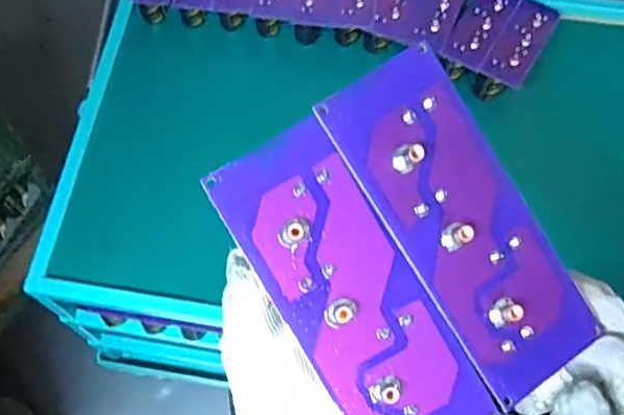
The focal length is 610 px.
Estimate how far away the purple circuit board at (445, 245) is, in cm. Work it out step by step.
Edge pixels: (370, 72), (558, 370)
True span ≈ 13.5 cm
Span in the image = √((558 - 370)² + (370 - 72)²) = 352 px
Depth = focal length × true span / span in the image = 610 × 13.5 / 352 = 23.4 cm
